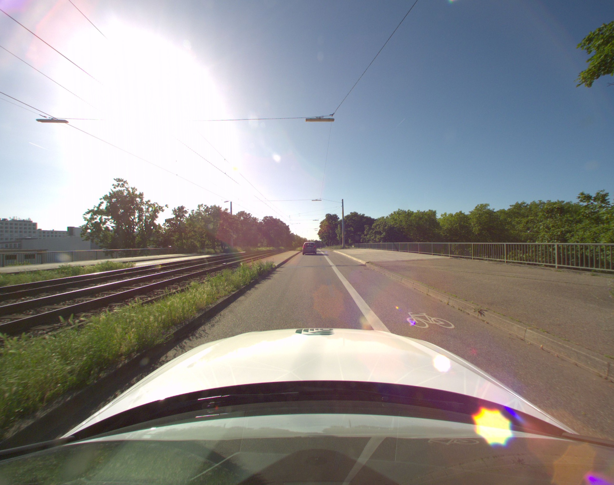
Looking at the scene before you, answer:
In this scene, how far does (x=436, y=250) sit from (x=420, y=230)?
150 ft

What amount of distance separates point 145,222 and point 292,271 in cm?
5974

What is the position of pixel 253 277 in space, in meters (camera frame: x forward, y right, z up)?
(8.95, -2.24, -1.40)

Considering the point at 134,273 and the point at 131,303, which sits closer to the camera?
the point at 131,303

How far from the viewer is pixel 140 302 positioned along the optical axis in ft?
15.3

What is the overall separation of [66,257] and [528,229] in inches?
1375

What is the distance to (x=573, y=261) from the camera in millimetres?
8824

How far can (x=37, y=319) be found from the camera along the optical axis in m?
3.80

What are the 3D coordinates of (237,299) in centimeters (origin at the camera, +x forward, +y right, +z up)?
(626, -202, -157)

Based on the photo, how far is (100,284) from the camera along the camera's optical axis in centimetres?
771

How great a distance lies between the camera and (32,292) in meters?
6.24

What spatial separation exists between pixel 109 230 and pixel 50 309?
202 ft

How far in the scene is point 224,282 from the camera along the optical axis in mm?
7419

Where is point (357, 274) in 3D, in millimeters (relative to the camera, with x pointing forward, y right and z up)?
(10444, 2090, -1502)

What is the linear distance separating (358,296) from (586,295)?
477 centimetres

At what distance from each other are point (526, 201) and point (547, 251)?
92.8 meters

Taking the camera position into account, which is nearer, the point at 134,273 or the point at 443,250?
the point at 134,273

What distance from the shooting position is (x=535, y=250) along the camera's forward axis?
384 inches

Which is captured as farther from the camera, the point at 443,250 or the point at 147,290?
the point at 443,250

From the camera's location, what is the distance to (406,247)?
23392mm

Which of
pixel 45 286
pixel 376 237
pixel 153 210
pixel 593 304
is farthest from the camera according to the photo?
pixel 153 210

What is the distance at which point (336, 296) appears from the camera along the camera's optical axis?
6395mm

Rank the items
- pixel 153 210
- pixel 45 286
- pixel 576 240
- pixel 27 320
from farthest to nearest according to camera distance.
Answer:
pixel 153 210, pixel 576 240, pixel 45 286, pixel 27 320
